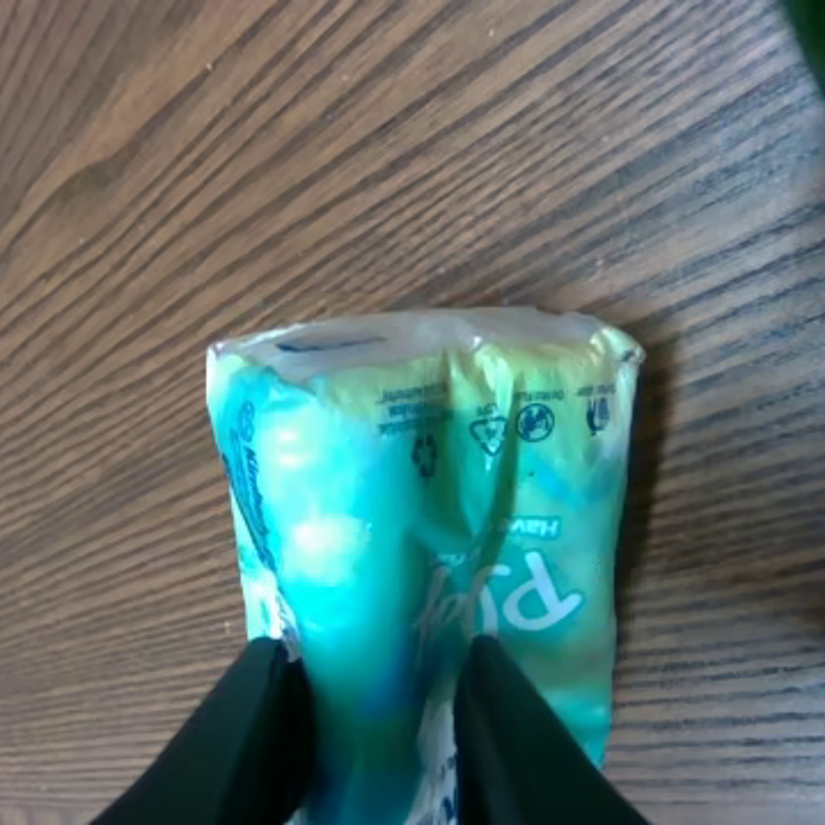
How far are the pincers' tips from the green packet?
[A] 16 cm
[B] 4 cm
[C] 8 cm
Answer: [B] 4 cm
